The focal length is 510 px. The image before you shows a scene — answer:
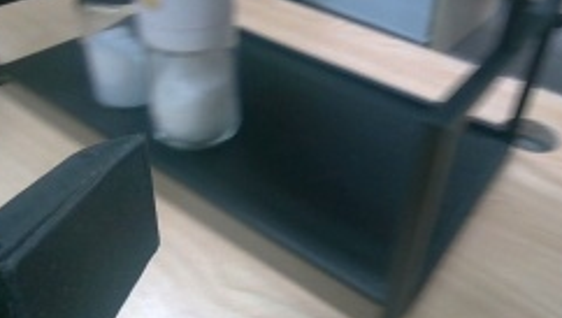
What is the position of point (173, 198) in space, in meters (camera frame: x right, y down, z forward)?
(-0.060, 0.022, 0.301)

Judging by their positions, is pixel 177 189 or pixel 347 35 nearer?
pixel 177 189

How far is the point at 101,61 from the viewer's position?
0.326 m

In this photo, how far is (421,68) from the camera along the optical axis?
437 millimetres

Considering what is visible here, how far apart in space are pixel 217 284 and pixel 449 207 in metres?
0.129

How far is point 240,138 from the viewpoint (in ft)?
1.035

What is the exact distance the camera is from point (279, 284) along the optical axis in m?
0.256

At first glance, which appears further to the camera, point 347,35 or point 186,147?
point 347,35

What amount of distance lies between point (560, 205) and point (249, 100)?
21.4 cm

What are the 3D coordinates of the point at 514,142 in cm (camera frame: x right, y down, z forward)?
(15.7, -1.0, 32.4)

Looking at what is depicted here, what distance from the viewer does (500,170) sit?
32.7 centimetres

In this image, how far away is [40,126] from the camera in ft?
1.160

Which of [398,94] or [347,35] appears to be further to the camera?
[347,35]

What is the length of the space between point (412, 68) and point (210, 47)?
0.231 metres

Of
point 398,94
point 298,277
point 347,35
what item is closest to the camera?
point 298,277

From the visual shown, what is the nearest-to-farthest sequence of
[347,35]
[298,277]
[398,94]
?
1. [298,277]
2. [398,94]
3. [347,35]

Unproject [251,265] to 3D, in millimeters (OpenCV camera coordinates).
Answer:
(-14, 54, 265)

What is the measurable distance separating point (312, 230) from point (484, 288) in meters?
0.092

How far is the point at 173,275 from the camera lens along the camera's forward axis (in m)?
0.260

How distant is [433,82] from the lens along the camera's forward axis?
0.419 m

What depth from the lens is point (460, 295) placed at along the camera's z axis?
24.9 cm

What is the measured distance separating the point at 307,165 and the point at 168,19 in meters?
0.111

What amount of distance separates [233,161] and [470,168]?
0.143 metres
